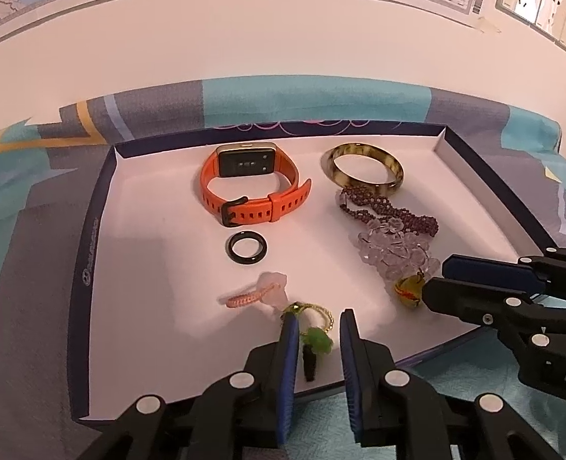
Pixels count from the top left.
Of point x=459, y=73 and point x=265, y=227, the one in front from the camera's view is point x=265, y=227.
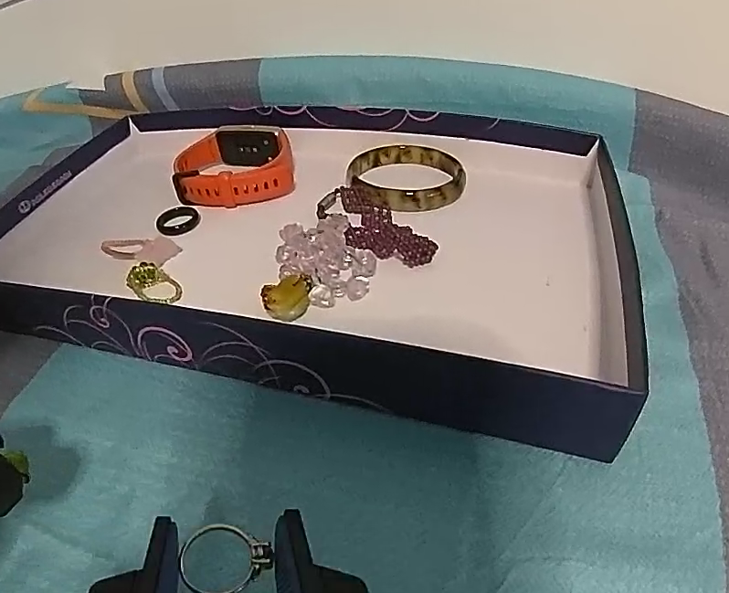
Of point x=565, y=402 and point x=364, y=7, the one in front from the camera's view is point x=565, y=402.
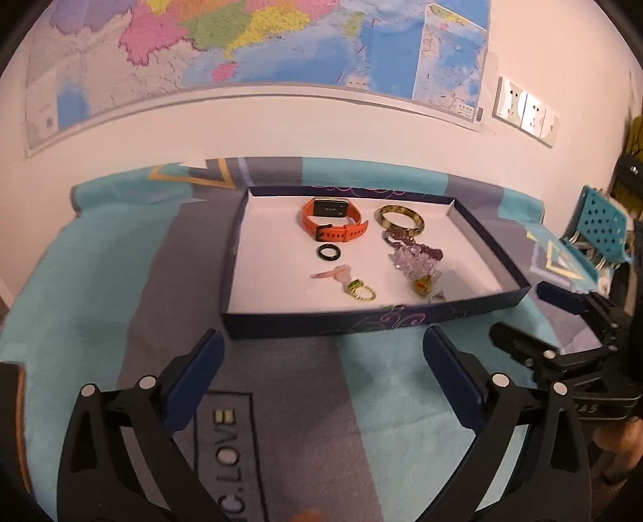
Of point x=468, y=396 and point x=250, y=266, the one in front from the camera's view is point x=468, y=396.
